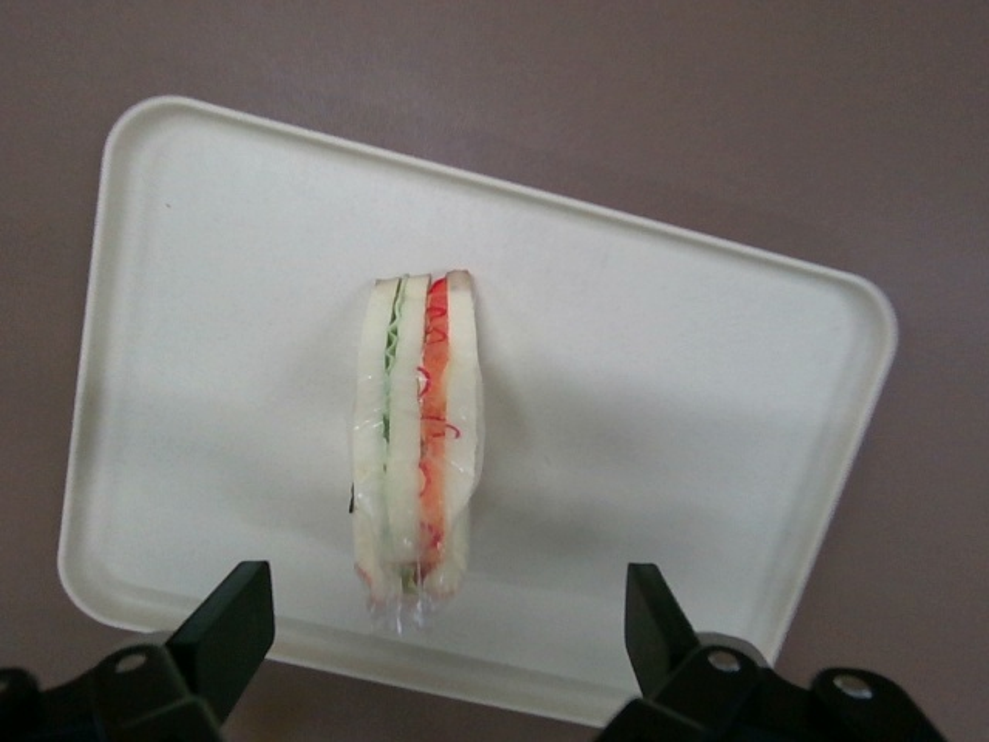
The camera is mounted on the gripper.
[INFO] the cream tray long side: 0.389 m
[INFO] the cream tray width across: 0.274 m
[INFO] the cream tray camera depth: 0.304 m
